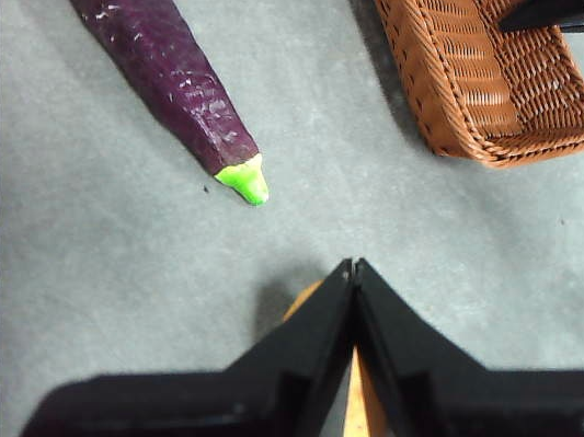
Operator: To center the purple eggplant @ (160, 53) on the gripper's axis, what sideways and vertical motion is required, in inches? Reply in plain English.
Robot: To center the purple eggplant @ (160, 53) on the tool axis, the gripper moves 3.8 inches left and 1.6 inches up.
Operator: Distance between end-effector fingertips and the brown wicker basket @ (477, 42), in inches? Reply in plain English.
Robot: The gap from the gripper tips to the brown wicker basket @ (477, 42) is around 15.9 inches.
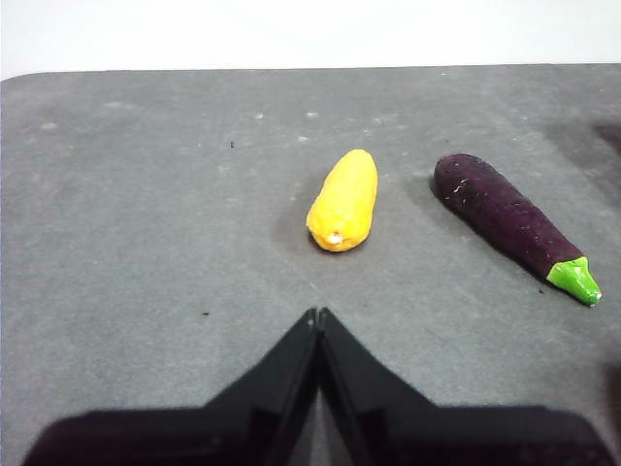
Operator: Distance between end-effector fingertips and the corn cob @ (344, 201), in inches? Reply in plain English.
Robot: The gap from the gripper tips to the corn cob @ (344, 201) is around 7.2 inches.
